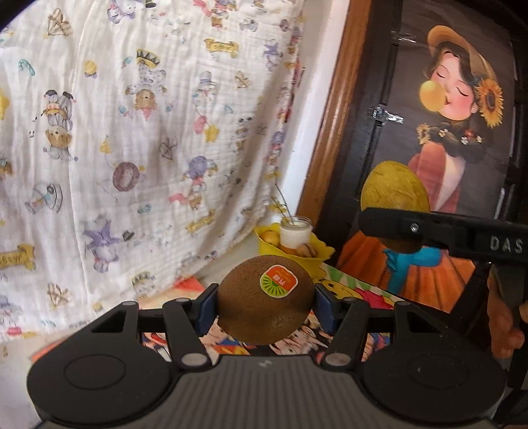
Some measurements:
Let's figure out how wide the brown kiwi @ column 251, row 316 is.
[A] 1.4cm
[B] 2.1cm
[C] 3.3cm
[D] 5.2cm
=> [D]
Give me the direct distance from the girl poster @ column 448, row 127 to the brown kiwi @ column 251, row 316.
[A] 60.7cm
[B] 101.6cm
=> [B]
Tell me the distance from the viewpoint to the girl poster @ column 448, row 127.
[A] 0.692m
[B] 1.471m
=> [A]
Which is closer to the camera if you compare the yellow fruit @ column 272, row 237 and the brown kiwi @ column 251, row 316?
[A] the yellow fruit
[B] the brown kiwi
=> [B]
